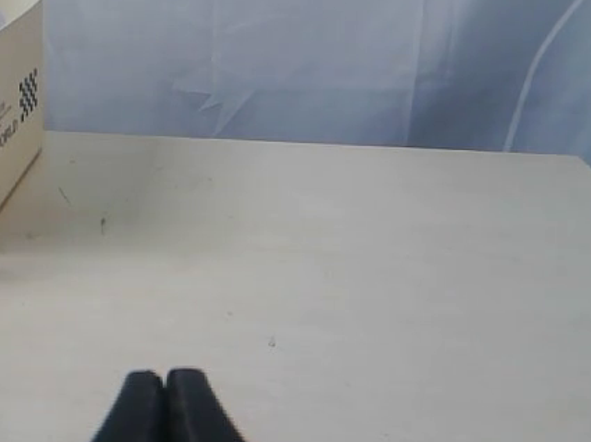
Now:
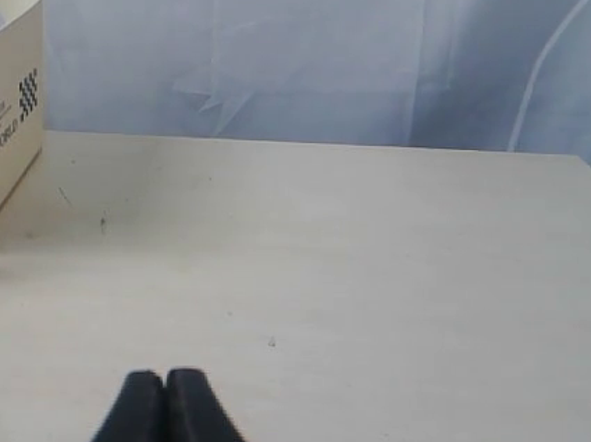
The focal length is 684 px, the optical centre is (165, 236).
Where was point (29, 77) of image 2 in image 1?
[30, 77]
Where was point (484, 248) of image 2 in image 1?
[483, 247]
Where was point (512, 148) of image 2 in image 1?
[508, 146]
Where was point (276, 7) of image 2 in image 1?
[275, 7]
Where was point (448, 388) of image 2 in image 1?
[447, 388]
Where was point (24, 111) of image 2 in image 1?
[24, 112]
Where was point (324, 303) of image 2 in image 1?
[323, 303]
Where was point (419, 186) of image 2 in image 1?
[418, 186]
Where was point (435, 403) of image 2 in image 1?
[434, 403]
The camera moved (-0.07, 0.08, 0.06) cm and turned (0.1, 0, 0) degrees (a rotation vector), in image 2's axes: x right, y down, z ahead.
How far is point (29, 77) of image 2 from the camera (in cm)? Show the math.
In image 1: (30, 77)
Lens distortion: small
Corrected for the turn = (30, 77) rotated by (-0.1, 0, 0) degrees = (30, 78)
Shift in x = 30 - 29 = 1 px, too small to triangulate
Depth ~ 56.4 cm
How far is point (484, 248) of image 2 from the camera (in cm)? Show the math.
In image 1: (483, 247)
Lens distortion: small
Corrected for the turn = (483, 247) rotated by (-0.1, 0, 0) degrees = (483, 248)
Shift in x = 483 - 484 = -1 px, too small to triangulate
Depth ~ 50.5 cm
